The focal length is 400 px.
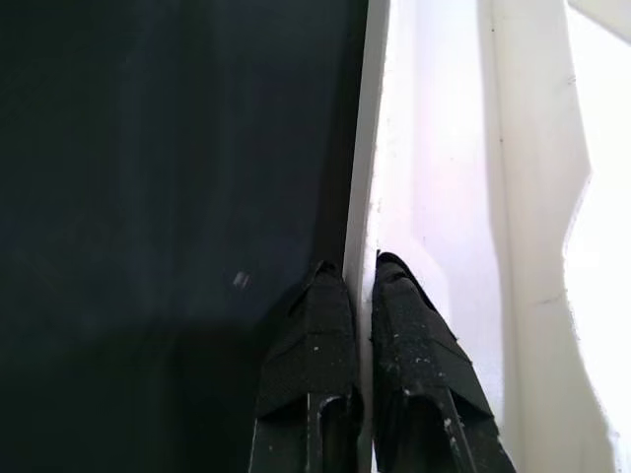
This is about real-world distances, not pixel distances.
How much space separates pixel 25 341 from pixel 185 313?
1.39 inches

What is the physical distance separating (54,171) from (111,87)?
0.031m

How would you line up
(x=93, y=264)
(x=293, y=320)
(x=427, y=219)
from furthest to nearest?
(x=427, y=219)
(x=93, y=264)
(x=293, y=320)

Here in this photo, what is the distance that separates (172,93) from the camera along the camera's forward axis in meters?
0.123

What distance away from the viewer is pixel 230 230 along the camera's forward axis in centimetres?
11.4

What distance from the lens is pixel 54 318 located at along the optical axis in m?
0.094

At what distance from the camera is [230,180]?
0.390ft

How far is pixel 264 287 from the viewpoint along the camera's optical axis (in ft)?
0.368

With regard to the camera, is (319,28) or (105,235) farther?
(319,28)

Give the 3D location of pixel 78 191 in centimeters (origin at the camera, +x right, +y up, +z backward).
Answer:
(-6.2, 1.1, -10.5)

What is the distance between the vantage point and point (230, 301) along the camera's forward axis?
108mm

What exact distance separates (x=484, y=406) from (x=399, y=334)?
0.64 inches

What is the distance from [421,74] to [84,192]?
0.423 ft

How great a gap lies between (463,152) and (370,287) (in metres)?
0.099

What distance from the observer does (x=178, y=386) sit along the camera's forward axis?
0.322 ft

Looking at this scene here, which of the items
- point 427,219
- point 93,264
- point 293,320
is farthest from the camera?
point 427,219

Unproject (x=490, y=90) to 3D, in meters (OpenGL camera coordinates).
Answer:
(0.077, 0.064, -0.176)

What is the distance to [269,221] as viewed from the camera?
11.9 centimetres

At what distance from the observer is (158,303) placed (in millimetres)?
103

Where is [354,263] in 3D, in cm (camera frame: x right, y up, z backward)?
(0.9, -0.7, -8.9)

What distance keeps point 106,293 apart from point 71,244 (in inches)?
0.60

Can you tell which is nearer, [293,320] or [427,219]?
[293,320]
